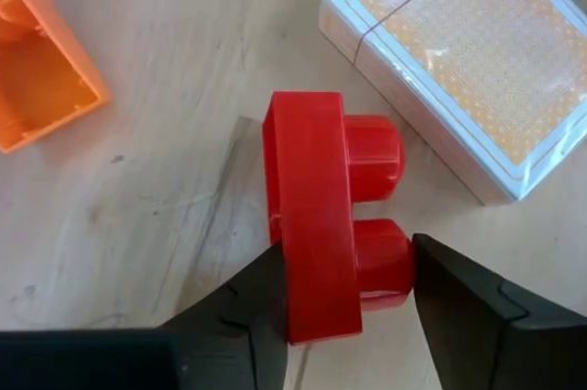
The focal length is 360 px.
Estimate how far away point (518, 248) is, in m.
0.125
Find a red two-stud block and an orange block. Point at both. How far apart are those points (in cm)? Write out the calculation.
Red two-stud block: pixel (332, 152), depth ≈ 9.3 cm
Orange block: pixel (40, 85), depth ≈ 11.6 cm
Difference in the image plane ≈ 9.8 cm
Depth difference = 11.6 − 9.3 = 2.3 cm
Distance = √(difference in the image plane² + depth difference²) = √(9.8² + 2.3²) = 10.1 cm
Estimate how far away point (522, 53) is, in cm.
11.4
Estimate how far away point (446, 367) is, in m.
0.081
